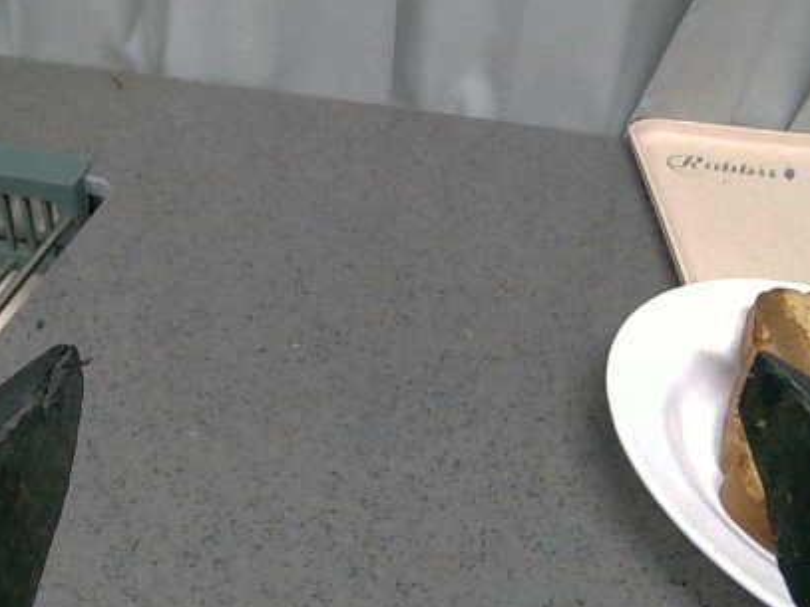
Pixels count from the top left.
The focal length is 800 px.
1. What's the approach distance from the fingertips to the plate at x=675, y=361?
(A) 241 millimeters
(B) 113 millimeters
(A)
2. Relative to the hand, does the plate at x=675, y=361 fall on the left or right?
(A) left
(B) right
(B)
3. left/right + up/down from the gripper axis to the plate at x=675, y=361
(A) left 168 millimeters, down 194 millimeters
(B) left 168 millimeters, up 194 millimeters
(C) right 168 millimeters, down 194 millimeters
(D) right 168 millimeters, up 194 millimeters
(C)
